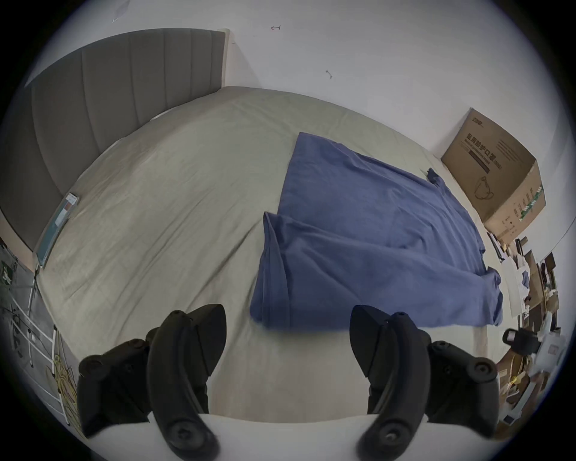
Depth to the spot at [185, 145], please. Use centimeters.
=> 27.7cm
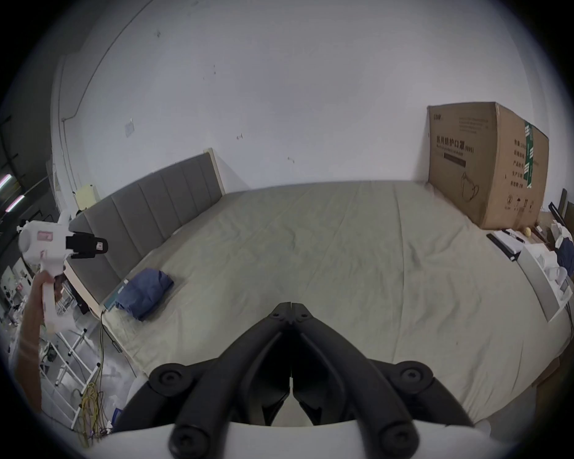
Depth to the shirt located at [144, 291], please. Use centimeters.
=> 39.2cm
